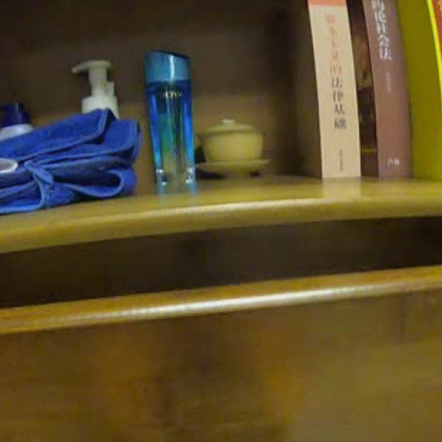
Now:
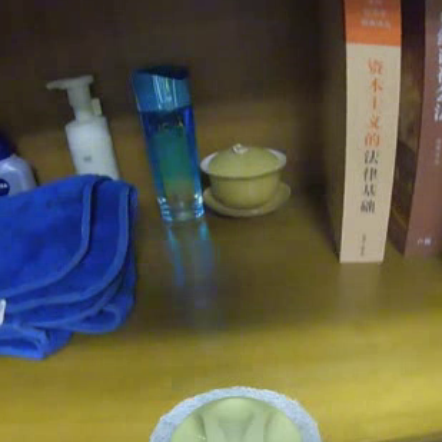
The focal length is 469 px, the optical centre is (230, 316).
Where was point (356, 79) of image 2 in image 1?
[318, 28]
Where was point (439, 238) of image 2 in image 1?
[406, 158]
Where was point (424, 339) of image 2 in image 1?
[410, 188]
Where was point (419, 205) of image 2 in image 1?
[382, 128]
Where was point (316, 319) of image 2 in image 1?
[308, 186]
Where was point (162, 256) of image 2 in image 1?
[158, 186]
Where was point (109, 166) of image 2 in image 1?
hidden
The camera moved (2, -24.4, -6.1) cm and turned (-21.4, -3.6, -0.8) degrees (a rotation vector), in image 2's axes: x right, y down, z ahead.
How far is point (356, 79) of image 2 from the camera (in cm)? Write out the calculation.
Match in image 1: (318, 28)
Lens distortion: too large to triangulate
Estimated depth ≈ 28.3 cm
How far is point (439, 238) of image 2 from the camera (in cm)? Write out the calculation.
Match in image 1: (406, 158)
Lens distortion: too large to triangulate
Estimated depth ≈ 38.4 cm
